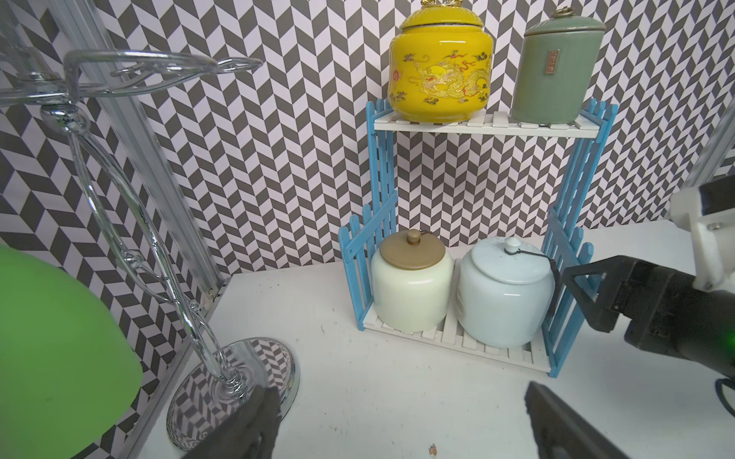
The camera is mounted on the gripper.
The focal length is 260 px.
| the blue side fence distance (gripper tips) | 28.9 centimetres |
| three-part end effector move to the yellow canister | Right 5.6 centimetres / up 13.8 centimetres / forward 25.2 centimetres |
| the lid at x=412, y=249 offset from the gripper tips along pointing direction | 28.1 centimetres |
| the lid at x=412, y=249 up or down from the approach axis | Down |
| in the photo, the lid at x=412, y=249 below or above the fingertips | Above |
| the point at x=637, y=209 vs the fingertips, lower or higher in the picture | Higher |
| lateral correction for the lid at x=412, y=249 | Right |
